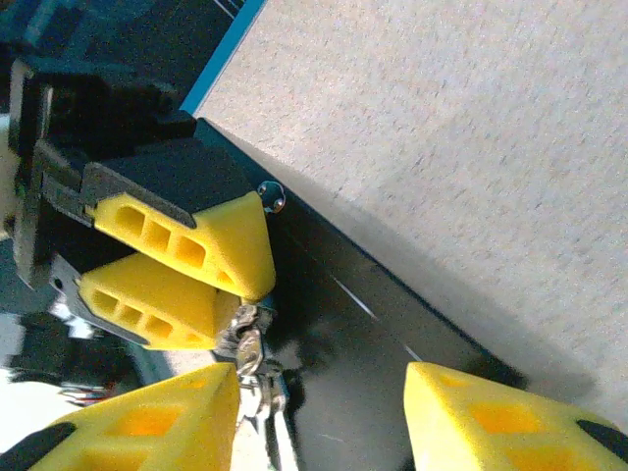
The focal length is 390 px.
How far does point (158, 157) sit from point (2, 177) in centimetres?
5.8

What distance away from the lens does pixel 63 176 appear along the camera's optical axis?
0.126 meters

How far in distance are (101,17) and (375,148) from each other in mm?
537

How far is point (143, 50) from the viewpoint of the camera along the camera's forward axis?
67.2 cm

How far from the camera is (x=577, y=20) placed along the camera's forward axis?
0.308 metres

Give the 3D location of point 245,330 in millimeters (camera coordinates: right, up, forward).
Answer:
(-26, -34, 142)

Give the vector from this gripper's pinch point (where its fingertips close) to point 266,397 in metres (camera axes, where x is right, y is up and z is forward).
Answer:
(-0.019, -0.022, 0.043)

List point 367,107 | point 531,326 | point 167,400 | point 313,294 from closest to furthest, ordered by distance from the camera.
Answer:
point 167,400, point 313,294, point 531,326, point 367,107

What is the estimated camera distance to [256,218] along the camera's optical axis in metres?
0.148

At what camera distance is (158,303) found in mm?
153

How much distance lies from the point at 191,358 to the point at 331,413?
373 mm

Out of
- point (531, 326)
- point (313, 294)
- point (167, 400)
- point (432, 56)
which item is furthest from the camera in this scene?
point (432, 56)

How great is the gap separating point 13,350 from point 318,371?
1.486 ft

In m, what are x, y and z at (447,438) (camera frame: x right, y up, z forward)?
(0.022, -0.034, 0.064)

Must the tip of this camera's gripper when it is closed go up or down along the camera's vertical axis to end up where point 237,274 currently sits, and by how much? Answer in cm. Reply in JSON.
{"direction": "up", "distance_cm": 2.2}

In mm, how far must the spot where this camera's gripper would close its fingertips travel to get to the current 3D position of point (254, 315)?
51

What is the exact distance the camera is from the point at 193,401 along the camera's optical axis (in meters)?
0.070

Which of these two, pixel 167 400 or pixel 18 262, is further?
pixel 18 262

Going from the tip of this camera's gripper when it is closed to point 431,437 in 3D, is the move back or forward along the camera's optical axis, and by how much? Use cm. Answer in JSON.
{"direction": "back", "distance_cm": 1.9}

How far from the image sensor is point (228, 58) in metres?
0.695

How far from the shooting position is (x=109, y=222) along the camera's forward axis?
0.131m

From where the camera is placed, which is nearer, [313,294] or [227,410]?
[227,410]

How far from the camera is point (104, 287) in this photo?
14.8cm

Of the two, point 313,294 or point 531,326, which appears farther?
point 531,326

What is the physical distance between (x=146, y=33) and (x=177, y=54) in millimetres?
59

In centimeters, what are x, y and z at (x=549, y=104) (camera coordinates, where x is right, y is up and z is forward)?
(18.4, 10.6, 29.9)

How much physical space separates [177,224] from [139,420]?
0.227ft
